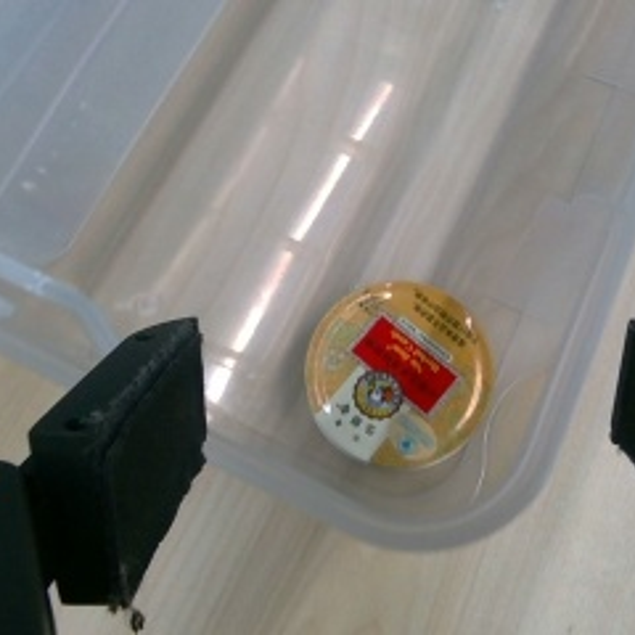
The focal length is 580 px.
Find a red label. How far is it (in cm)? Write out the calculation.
Position in the image: (400, 371)
Endpoints: (368, 333), (444, 395)
Apparent size = √((444 - 368)² + (395 - 333)²) = 98 px
True size ≈ 3.6 cm
Distance = focal length × true size / apparent size = 580 × 3.6 / 98 = 21.3 cm
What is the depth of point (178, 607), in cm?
21.8
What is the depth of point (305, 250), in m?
0.255
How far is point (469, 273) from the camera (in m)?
0.249
